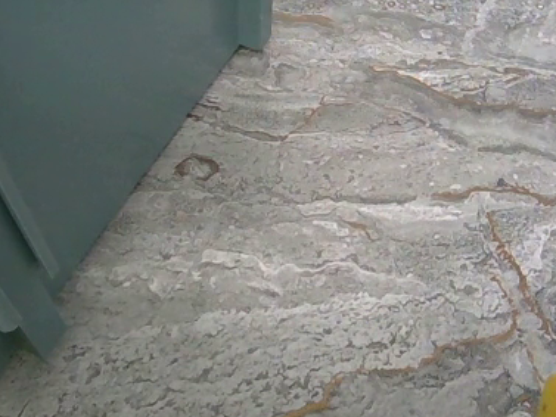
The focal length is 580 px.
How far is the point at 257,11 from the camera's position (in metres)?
0.212

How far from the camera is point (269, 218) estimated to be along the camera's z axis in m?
0.184

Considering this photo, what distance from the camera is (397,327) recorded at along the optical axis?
0.540 feet

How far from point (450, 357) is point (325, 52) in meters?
0.130

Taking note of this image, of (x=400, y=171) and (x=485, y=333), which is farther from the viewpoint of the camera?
(x=400, y=171)

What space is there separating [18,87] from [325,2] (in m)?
0.173

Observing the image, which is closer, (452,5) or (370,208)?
(370,208)

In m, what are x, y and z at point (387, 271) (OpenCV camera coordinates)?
(0.032, 0.019, 0.175)

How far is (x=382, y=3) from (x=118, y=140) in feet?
0.488

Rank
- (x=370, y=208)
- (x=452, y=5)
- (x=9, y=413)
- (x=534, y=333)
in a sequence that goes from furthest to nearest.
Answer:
(x=452, y=5) > (x=370, y=208) > (x=534, y=333) > (x=9, y=413)

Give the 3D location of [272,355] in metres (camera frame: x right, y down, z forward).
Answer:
(-0.002, 0.040, 0.158)

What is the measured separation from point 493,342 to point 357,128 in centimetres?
8.6

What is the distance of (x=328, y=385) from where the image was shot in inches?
6.06

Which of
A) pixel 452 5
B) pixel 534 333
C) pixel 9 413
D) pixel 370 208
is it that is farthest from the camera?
pixel 452 5

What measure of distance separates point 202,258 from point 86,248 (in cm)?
3.5

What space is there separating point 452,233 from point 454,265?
0.47 inches

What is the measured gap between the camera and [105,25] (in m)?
0.133

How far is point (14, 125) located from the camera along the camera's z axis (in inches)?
4.48

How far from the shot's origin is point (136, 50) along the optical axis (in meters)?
0.152

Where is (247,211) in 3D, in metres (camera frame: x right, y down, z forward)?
(-0.010, 0.001, 0.185)

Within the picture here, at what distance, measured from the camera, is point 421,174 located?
0.198 meters

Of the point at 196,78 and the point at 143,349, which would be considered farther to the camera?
the point at 196,78

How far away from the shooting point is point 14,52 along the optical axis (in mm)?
106
